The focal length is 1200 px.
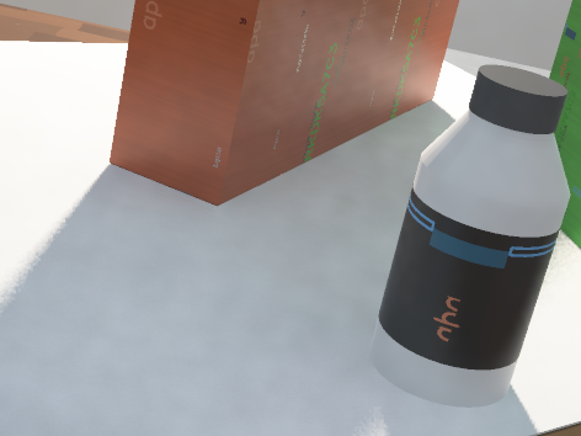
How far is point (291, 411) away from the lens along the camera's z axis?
38.1 centimetres

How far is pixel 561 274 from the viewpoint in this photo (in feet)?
1.751

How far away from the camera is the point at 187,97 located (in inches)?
20.25

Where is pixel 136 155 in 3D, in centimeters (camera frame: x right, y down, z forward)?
(-6.8, -2.8, 53.4)

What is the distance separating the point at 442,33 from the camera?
72.4 cm

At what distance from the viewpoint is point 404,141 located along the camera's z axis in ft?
2.181

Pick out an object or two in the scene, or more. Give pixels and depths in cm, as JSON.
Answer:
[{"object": "bottle", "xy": [475, 244], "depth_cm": 38.2}]

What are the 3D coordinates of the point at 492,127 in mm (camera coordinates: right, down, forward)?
(65, -29, 381)

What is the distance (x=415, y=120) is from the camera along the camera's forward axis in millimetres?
707

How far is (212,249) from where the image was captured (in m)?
0.481

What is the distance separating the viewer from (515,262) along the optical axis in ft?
1.264
